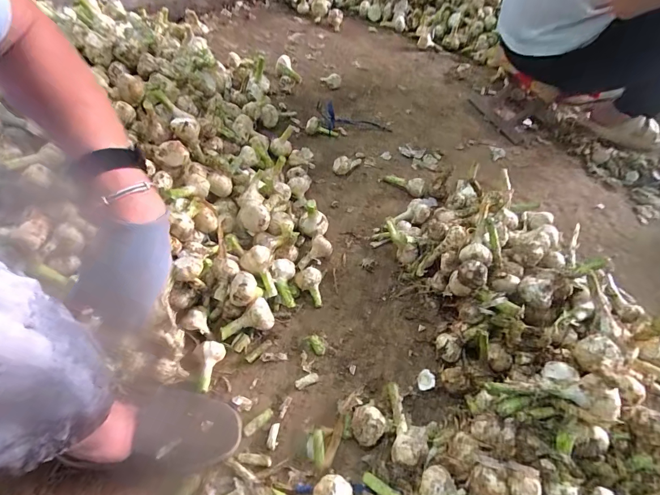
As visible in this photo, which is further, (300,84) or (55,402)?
(300,84)

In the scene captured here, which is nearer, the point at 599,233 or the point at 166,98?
the point at 166,98

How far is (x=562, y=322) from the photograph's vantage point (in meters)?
0.567

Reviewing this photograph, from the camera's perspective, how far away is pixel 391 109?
108.4 centimetres

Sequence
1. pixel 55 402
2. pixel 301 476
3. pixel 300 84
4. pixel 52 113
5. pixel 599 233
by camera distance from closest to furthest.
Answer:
pixel 55 402 < pixel 52 113 < pixel 301 476 < pixel 599 233 < pixel 300 84

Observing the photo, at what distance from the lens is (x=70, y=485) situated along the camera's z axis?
488mm

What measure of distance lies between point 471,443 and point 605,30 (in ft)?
3.385

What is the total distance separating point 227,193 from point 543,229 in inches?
27.57

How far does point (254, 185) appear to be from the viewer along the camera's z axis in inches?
29.83

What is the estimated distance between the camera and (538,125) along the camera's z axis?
1184mm

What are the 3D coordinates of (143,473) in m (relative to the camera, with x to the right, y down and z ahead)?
(-0.273, 0.330, 0.505)

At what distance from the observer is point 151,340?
572 mm

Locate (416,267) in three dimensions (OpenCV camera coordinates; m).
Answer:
(0.183, 0.043, 0.737)

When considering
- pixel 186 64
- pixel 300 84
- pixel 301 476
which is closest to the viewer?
pixel 301 476

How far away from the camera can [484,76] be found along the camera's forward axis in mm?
1332

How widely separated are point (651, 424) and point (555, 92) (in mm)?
988

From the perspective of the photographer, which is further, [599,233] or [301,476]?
[599,233]

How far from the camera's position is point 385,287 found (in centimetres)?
73.7

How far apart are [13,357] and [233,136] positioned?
0.711 meters

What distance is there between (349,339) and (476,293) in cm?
24.9

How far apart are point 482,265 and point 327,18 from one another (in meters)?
1.204

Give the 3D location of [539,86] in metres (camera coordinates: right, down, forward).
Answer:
(0.654, -0.503, 1.080)

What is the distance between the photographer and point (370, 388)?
1.990 ft
